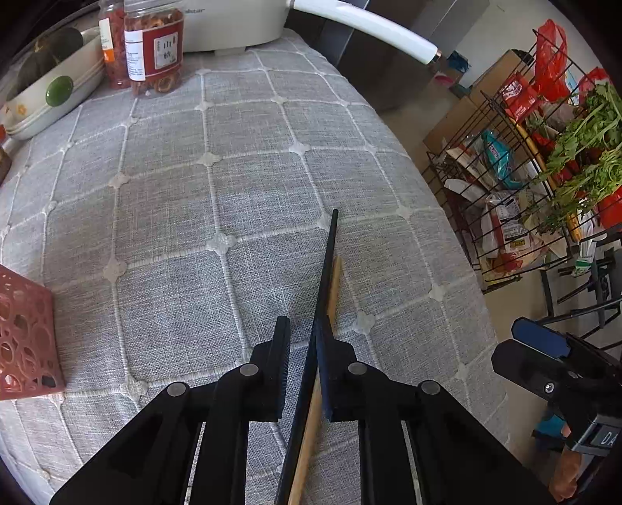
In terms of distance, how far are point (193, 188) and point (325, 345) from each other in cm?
13.0

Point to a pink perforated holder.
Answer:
(23, 333)

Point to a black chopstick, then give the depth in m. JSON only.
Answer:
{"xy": [325, 272], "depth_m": 0.148}

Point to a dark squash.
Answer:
[36, 66]

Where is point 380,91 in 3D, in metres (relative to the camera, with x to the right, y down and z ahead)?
(0.237, -0.532, 0.575)

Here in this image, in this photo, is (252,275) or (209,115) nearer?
(252,275)

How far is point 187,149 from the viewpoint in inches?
6.04

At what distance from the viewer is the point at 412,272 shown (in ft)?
0.551

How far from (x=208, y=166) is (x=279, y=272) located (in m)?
0.094

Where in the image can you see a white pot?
(233, 23)

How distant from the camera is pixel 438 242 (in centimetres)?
18.6

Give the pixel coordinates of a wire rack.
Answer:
(544,175)

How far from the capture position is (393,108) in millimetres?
853

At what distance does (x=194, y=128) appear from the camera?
161 millimetres

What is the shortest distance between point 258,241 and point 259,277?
0.076ft

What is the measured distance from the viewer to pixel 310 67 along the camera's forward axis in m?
0.237

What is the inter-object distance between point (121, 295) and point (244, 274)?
79mm

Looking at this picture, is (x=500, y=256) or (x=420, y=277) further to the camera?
(x=500, y=256)

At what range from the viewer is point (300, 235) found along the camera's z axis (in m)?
0.154

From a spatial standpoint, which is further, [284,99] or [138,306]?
[284,99]

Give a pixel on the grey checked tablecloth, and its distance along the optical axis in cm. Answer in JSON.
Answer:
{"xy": [194, 194], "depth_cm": 14.4}

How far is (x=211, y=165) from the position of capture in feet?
0.507

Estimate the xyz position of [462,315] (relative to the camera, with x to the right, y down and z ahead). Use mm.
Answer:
(134, 45, 167)
